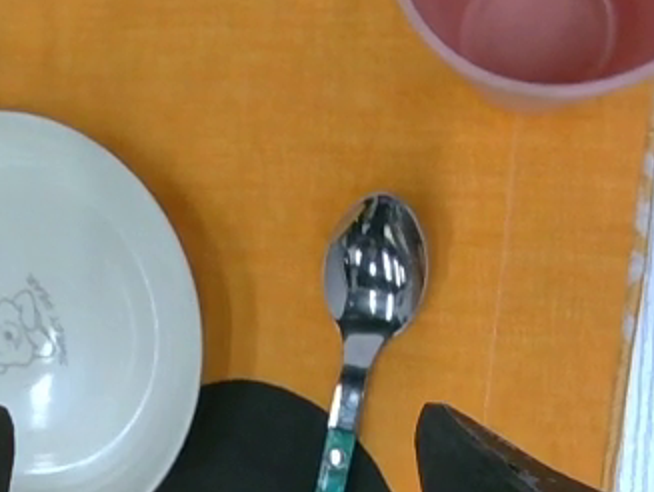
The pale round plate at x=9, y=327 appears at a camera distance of 0.36 metres.
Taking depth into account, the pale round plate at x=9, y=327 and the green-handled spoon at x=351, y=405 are 0.17 metres apart.
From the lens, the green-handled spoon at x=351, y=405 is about 0.32 metres away.
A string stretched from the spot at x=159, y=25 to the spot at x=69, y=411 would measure 0.18 metres.
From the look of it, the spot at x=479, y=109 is 0.32 metres from the camera.
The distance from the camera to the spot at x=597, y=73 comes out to 0.31 metres.
